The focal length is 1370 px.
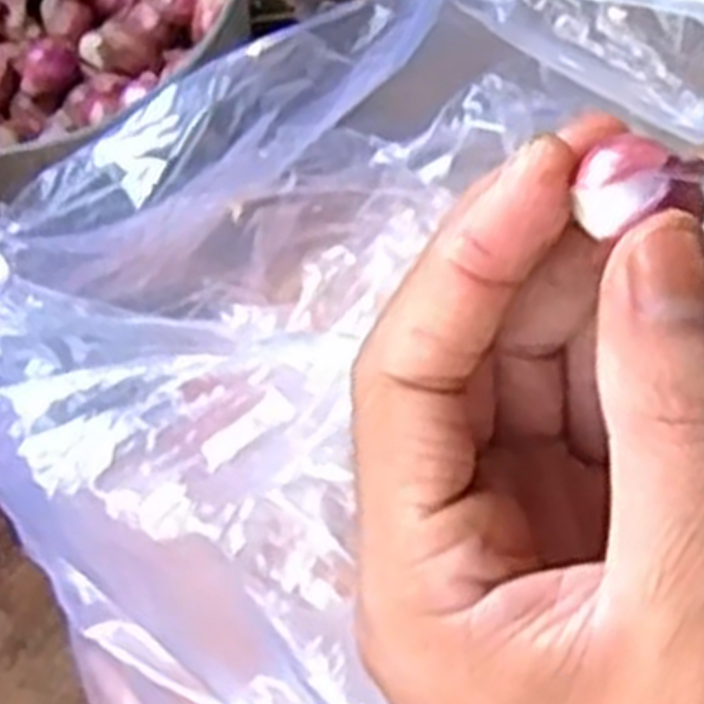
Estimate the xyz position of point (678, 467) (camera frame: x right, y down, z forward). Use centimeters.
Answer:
(4.6, 1.6, 19.7)

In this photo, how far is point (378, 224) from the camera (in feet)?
1.332

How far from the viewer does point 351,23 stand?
32.9 cm

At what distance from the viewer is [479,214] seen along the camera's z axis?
0.205m

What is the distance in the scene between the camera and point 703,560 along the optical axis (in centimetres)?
19.6

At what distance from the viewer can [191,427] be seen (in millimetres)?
281

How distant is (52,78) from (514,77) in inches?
9.31

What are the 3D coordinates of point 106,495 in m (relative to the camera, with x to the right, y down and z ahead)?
(-0.048, 0.028, 0.272)

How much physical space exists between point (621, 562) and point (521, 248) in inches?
1.90

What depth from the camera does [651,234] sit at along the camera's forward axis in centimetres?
19.9

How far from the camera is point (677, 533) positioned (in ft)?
0.646

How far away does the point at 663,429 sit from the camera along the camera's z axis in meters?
0.197

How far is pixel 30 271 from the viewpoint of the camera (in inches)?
11.95

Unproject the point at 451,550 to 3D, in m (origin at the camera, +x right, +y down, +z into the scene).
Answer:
(0.015, 0.030, 0.210)
